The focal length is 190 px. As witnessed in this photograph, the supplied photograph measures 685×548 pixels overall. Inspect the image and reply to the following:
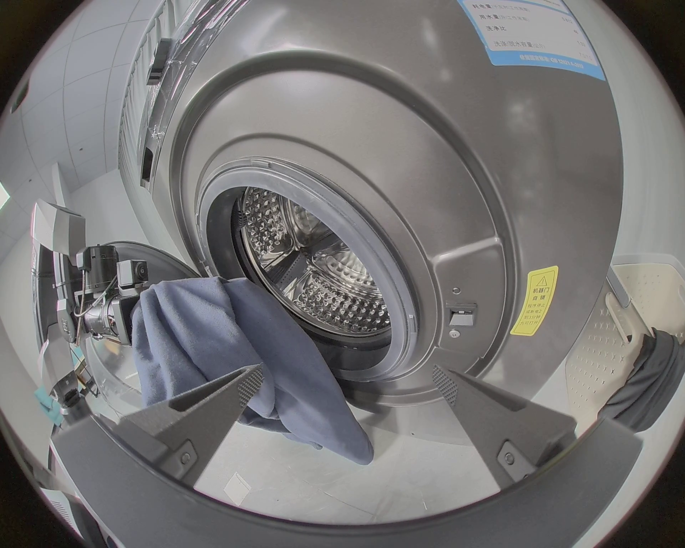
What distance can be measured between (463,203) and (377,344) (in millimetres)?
247

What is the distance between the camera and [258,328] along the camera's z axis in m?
0.185

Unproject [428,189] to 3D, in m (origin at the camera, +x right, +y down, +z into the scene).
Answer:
(0.044, -0.043, 0.084)

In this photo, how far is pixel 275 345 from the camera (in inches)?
7.36

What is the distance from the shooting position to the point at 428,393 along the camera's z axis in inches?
7.60

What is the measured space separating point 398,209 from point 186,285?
219 millimetres

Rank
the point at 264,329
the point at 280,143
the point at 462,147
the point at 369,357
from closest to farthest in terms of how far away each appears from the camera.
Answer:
the point at 462,147
the point at 280,143
the point at 264,329
the point at 369,357

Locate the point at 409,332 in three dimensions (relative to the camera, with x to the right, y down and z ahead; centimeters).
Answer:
(5.6, 4.9, 14.4)

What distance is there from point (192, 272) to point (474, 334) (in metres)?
0.419

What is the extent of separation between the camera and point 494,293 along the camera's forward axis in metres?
0.093

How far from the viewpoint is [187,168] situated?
16.3cm

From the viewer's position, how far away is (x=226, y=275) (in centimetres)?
28.8

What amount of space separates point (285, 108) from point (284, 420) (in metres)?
0.294

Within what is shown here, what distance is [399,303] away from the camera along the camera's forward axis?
0.130 m

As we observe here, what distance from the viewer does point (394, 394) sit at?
23.5 cm

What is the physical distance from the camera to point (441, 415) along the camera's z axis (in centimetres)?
21.2

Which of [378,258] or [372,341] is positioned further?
[372,341]

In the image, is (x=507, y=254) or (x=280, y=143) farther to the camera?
(x=280, y=143)

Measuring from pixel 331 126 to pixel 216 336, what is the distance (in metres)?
0.184

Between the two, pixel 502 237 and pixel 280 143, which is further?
pixel 280 143

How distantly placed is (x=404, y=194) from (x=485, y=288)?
7.5cm

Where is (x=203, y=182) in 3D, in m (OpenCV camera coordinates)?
(-0.159, -0.104, 0.167)

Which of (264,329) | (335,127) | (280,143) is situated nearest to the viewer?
(335,127)
